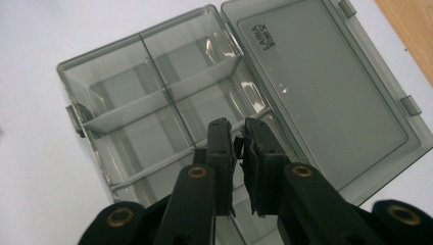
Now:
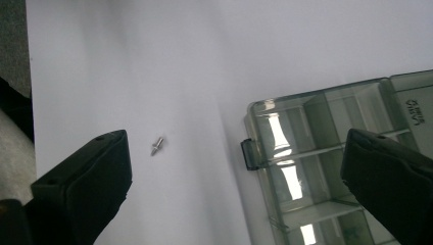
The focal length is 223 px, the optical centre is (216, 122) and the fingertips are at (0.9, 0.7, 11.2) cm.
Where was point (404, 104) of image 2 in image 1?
[250, 31]
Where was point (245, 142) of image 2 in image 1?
[69, 109]
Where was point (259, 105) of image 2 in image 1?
[70, 69]
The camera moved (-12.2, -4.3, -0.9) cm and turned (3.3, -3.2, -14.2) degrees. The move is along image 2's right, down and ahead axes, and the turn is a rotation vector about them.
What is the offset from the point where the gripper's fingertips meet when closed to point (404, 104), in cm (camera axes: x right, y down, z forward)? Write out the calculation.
Same point in image 1: (250, 31)
Lens distortion: small
Corrected for the turn = (250, 31) rotated by (-3.3, 3.2, 14.2) degrees = (282, 57)
Disparity in x = 282 − 404 = -122 px
Pixels from centre = 282 − 216 = 66 px
Depth = (focal length × move right − pixels from centre × move ahead) ÷ disparity = (223 × (-12.2) − 66 × (-0.9)) ÷ (-122) = (-2720.6 − (-59.4)) ÷ (-122) = -2661.2 ÷ (-122) = 21.8 cm
Right of the camera ≈ 18.7 cm
Down from the camera ≈ -1.8 cm
From the fingertips = (right, down, depth) − fingertips = (18.7, -1.8, 21.8) − (0.9, 0.7, 11.2) = (17.8, -2.5, 10.6) cm
Between the fingers? no
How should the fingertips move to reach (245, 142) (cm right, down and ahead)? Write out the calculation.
Same point in image 1: (69, 109)
Lens distortion: small
Corrected for the turn = (69, 109) rotated by (-3.3, 3.2, 14.2) degrees = (93, 89)
Disparity in x = 93 − 245 = -152 px
Pixels from centre = 93 − 216 = -123 px
Depth = (focal length × move right − pixels from centre × move ahead) ÷ disparity = (223 × (-12.2) − (-123) × (-0.9)) ÷ (-152) = (-2720.6 − 110.7) ÷ (-152) = -2831.3 ÷ (-152) = 18.6 cm
Right of the camera = (x − centre x) × depth ÷ focal length = (245 − 216) × 18.6 ÷ 223 = 2.4 cm
Down from the camera = (y − centre y) × depth ÷ focal length = (142 − 122) × 18.6 ÷ 223 = 1.7 cm
From the fingertips = (right, down, depth) − fingertips = (2.4, 1.7, 18.6) − (0.9, 0.7, 11.2) = (1.5, 1.0, 7.4) cm
Between the fingers? no
